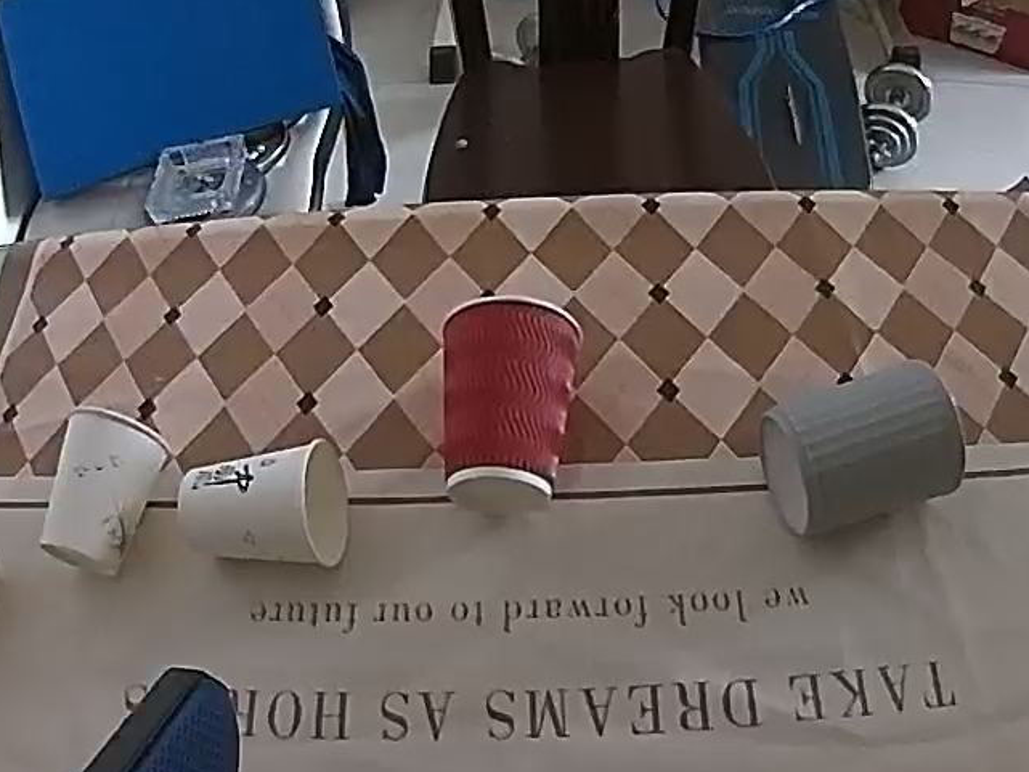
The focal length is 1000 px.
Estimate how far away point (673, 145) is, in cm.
132.4
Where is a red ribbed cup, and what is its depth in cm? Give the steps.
Position in the image: (512, 350)
Opposite edges: (510, 511), (513, 298)
Size in the image = sqrt((513 - 510)^2 + (511 - 298)^2) = 213 px
Physical size ≈ 12.7 cm
Distance from the camera = focal length * physical size / size in the image = 1000 * 12.7 / 213 = 59.6 cm
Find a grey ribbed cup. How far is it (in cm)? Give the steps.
Position in the image: (878, 443)
Opposite edges: (841, 386), (883, 512)
Size in the image = sqrt((883 - 841)^2 + (512 - 386)^2) = 133 px
Physical size ≈ 7.8 cm
Distance from the camera = focal length * physical size / size in the image = 1000 * 7.8 / 133 = 58.6 cm
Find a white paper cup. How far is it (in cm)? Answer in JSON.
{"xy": [111, 466], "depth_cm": 54.3}
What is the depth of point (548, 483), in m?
0.574
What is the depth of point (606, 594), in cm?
57.6
